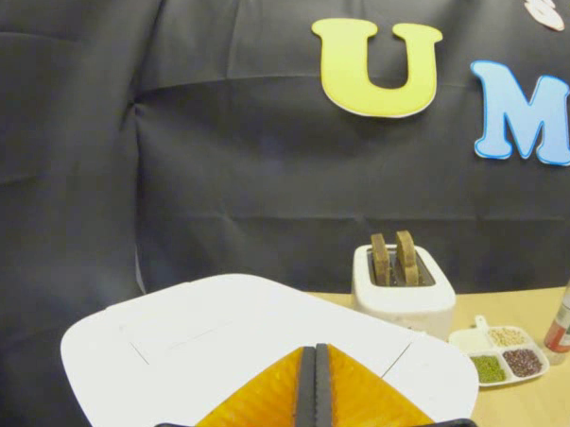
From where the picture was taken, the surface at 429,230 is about 708 millimetres away.
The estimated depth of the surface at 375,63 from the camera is 666 millimetres.
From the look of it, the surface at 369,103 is 674 millimetres from the camera.
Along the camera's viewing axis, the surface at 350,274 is 776 millimetres out.
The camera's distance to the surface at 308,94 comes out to 697 millimetres.
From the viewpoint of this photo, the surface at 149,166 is 813 millimetres away.
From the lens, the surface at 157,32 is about 758 millimetres away.
